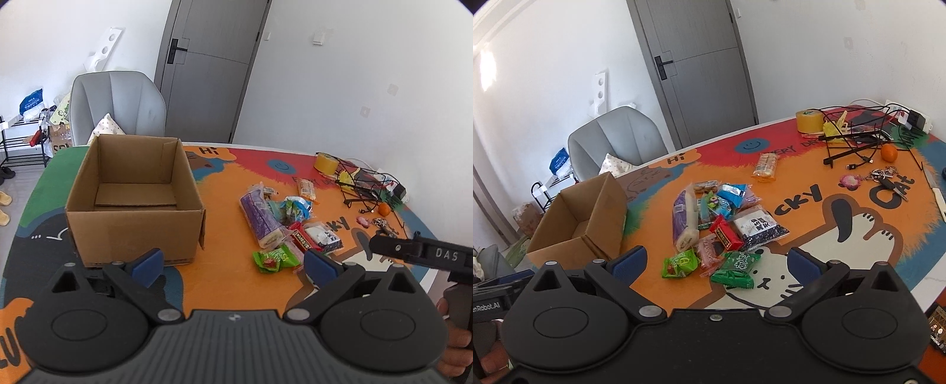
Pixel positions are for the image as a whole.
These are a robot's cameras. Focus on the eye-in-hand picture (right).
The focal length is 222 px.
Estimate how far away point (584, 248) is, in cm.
27.6
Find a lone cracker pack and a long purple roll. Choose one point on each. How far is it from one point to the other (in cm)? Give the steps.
Lone cracker pack: pixel (765, 167), depth ≈ 43.1 cm
Long purple roll: pixel (681, 219), depth ≈ 34.6 cm
Offset across the image ≈ 18.0 cm
Depth offset = 43.1 − 34.6 = 8.5 cm
Total distance = √(offset across the image² + depth offset²) = √(18.0² + 8.5²) = 19.9 cm
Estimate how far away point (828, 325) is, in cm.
4.6
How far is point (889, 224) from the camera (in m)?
0.265
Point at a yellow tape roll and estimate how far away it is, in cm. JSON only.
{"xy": [809, 121], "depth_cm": 54.4}
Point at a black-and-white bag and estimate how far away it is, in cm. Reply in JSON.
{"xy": [758, 229], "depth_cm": 29.7}
